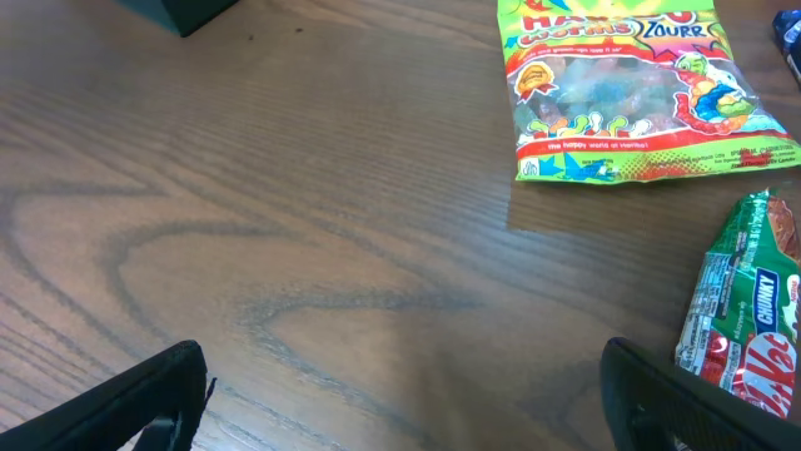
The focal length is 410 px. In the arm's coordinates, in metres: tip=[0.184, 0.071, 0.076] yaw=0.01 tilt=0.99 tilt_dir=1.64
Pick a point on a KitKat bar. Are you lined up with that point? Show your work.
KitKat bar: pixel (735, 348)
Spot straight below the gripper: (416, 418)
Error right in the image ≈ 0.124 m
Error up in the image ≈ 0.022 m
Image right, in the arm's axes = (cos(yaw), sin(yaw)) = (cos(0.01), sin(0.01)) = (1.000, 0.010)
Image up, in the arm's axes = (-sin(yaw), cos(yaw)) = (-0.010, 1.000)
Move = error right × image right + error up × image up = 0.124 × (1.000, 0.010) + 0.022 × (-0.010, 1.000) = (0.124, 0.023) m
Goal = tip + move = (0.184, 0.071) + (0.124, 0.023) = (0.308, 0.094) m
Distance to move = √(0.124² + 0.023²) = 0.126 m
Lined up (within 0.02 m)? 0.126 ≥ 0.02, so no
